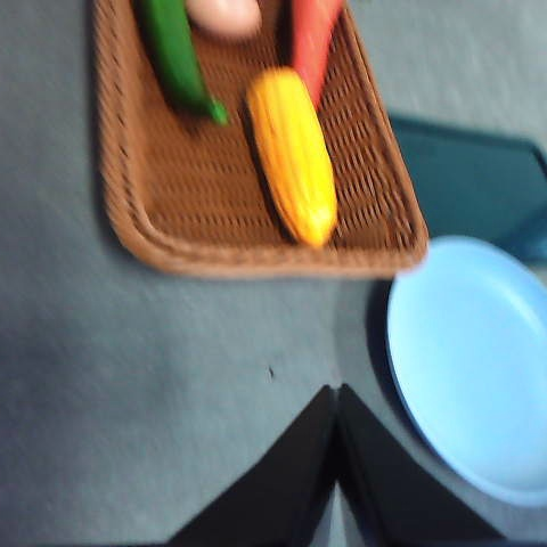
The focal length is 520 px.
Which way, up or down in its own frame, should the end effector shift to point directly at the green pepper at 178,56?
Shift up.
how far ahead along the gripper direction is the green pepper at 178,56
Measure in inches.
Roughly 10.5 inches ahead of the tips.
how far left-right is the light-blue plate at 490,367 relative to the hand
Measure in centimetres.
Something like 11.9 centimetres to the right.
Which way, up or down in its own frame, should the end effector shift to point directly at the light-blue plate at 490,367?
Move down.
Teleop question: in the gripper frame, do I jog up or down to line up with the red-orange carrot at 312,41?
It's up in the gripper's frame.
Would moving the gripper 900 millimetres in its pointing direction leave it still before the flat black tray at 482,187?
No
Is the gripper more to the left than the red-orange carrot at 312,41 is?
No
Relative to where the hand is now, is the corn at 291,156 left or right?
That's left.
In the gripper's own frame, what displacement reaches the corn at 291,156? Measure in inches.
Move 1.2 inches to the left, 1.0 inches up and 9.3 inches forward.
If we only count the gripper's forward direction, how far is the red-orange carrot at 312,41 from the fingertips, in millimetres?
Something like 328 millimetres.
